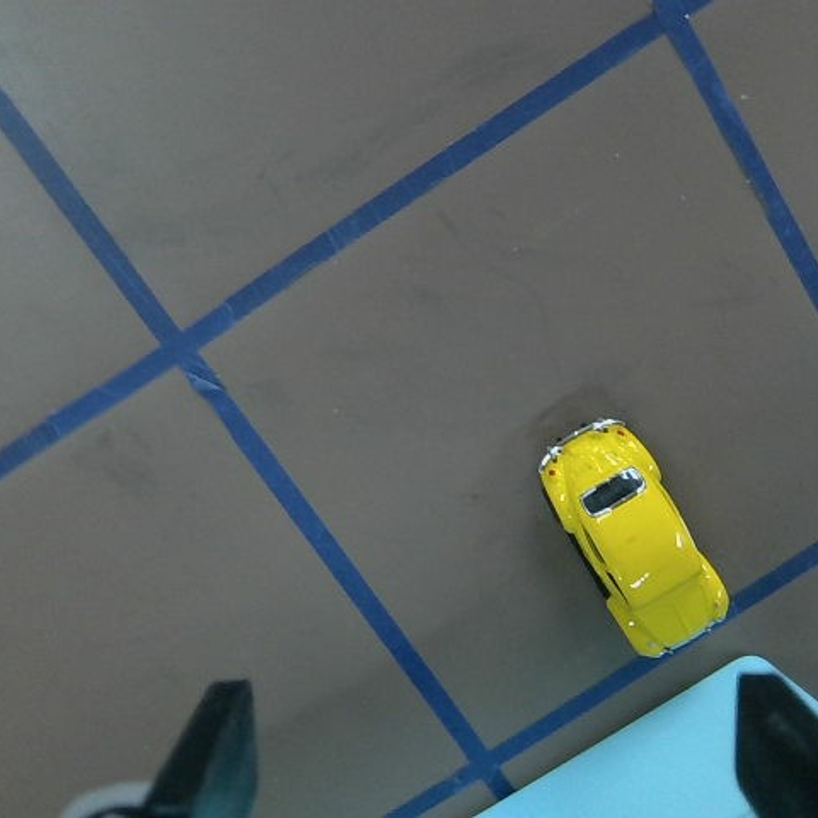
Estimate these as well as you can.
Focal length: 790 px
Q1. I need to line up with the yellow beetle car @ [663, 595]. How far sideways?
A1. right by 8 cm

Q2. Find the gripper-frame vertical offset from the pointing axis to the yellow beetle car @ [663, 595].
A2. down by 4 cm

